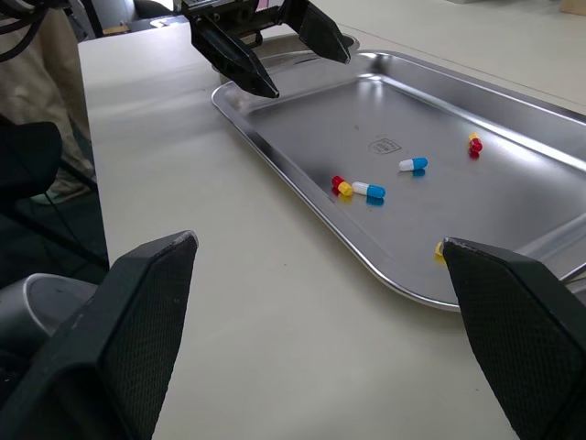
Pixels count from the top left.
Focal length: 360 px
measured depth of the spot at pixel (562, 98) (metres) = 0.315
estimated depth of the spot at pixel (173, 72) (metres) = 0.461
front-most of the spot at pixel (521, 162), the spot at pixel (460, 111) = spot at pixel (521, 162)
the spot at pixel (219, 28) distance from lens (metres) = 0.256
farther one between the spot at pixel (380, 324) and the spot at pixel (469, 137) = spot at pixel (469, 137)
